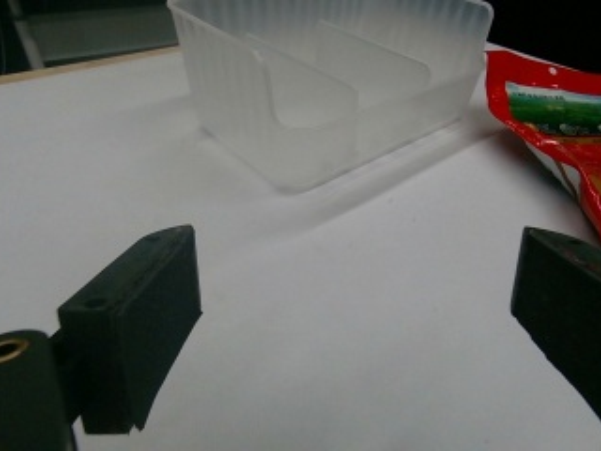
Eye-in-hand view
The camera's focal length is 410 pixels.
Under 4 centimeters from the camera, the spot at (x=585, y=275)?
no
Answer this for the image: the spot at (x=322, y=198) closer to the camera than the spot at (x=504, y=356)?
no
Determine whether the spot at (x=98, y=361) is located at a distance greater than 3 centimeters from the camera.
yes
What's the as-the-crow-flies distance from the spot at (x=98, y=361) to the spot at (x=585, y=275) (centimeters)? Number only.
8.8
